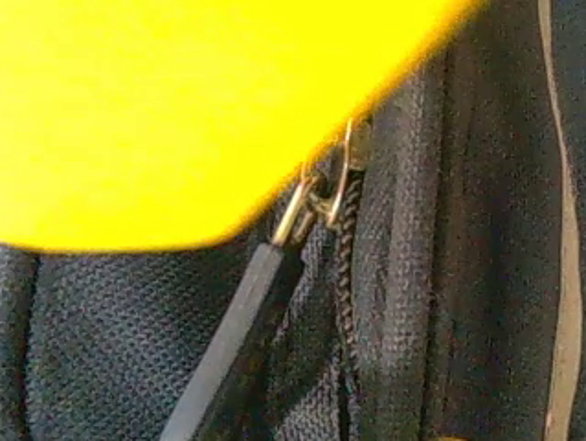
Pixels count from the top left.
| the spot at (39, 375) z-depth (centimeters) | 10.8 |
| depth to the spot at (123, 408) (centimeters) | 10.9 |
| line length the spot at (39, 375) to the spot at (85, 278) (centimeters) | 1.5 |
